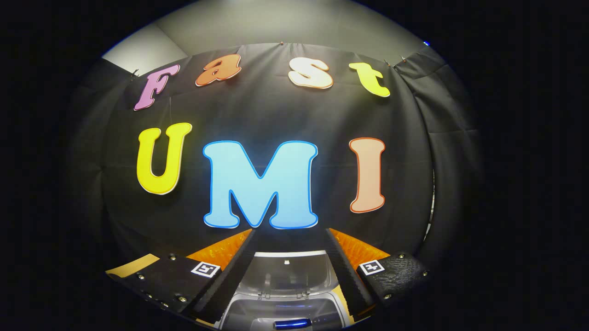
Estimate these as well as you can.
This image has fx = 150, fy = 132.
Can you estimate how far the surface at (295, 236) is from the surface at (370, 157)?

15.3 inches or so.

Between the surface at (383, 263) and the surface at (187, 222), how far is it?

I get 20.7 inches.

Work out how far the surface at (295, 236) is from the camera's viewpoint.

Its depth is about 15.8 inches.

Which one is deeper in the image, the surface at (383, 263) or the surface at (200, 143)?

That's the surface at (200, 143).

